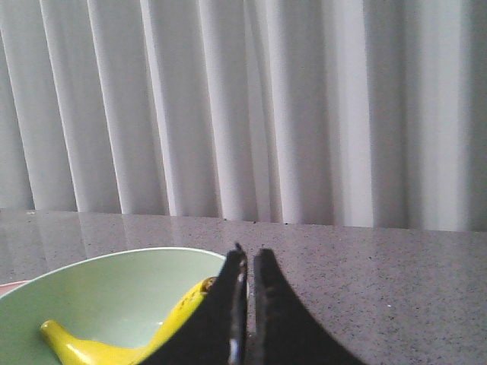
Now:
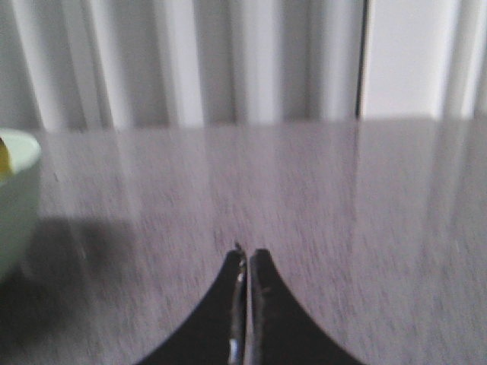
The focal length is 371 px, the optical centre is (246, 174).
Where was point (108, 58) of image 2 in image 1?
[285, 160]
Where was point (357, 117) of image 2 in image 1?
out of view
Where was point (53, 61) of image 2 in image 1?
[239, 161]
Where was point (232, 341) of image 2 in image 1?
on the gripper
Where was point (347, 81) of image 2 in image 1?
out of view
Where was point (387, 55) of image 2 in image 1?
out of view
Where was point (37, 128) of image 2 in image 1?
[218, 216]
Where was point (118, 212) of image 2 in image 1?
hidden
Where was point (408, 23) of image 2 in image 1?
out of view
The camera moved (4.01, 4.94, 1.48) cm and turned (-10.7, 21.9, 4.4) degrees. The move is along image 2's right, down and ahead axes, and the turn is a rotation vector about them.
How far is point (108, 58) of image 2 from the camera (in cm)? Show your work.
Match in image 1: (285, 160)
Lens distortion: small
Corrected for the turn = (285, 160) rotated by (10.7, -21.9, -4.4) degrees = (135, 89)
Shift in y = 89 − 58 = 31 px
Pixels from centre = 89 − 174 = -85 px
Depth = (focal length × move down − pixels from centre × move ahead) / shift = (371 × 4.94 − (-85) × 1.48) / 31 = (1832.74 − (-125.8)) / 31 = 1958.54 / 31 = 63.2 cm
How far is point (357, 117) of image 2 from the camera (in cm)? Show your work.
Match in image 1: out of view, so can't triangulate
Estimated depth ≈ 66.6 cm
